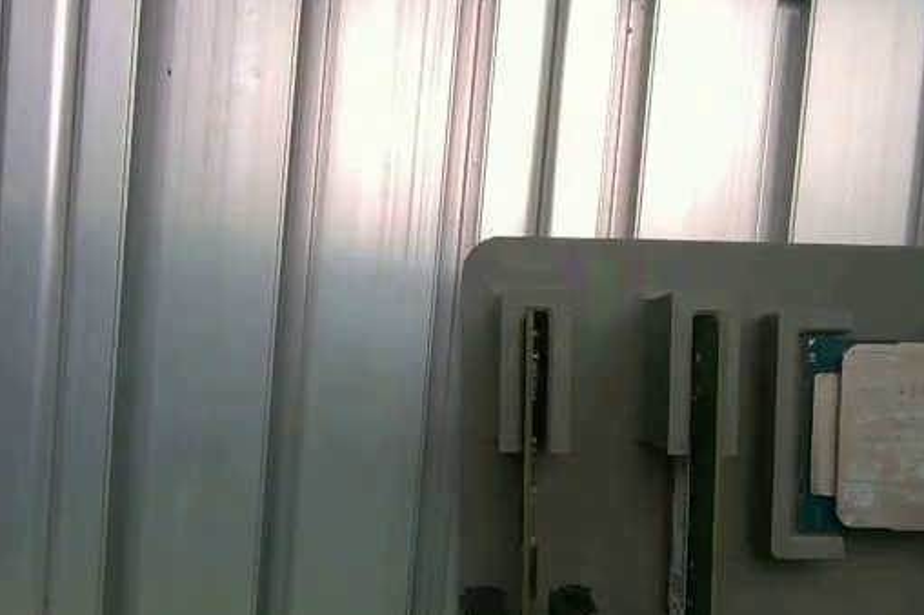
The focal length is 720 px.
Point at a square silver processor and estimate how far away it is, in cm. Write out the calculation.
Location: (923, 413)
Opposite edges: (914, 344), (914, 530)
Apparent size = 530 - 344 = 186 px
True size ≈ 4.3 cm
Distance from the camera = focal length · true size / apparent size = 720 · 4.3 / 186 = 16.6 cm
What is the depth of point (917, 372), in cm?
16.3
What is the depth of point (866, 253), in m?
0.176
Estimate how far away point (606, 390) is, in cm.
17.5
